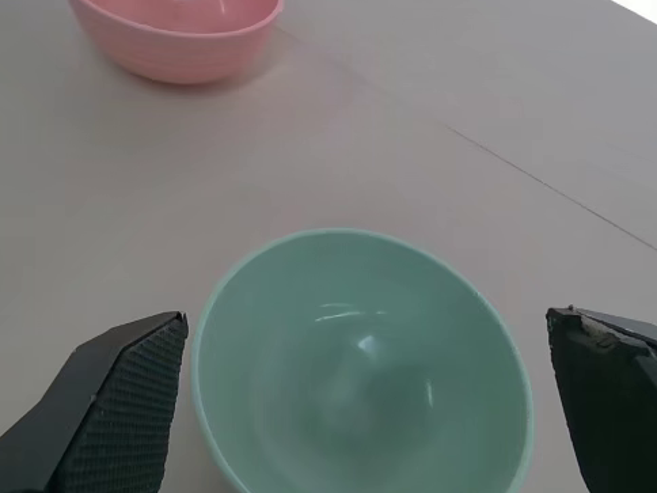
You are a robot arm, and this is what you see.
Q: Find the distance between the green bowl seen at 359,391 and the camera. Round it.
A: 23 cm
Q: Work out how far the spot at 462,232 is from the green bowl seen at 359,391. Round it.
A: 14 cm
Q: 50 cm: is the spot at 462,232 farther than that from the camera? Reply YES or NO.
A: NO
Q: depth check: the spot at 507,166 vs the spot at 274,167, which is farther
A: The spot at 507,166
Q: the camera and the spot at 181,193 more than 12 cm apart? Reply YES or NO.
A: YES
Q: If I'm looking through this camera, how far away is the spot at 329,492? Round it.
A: 20 cm
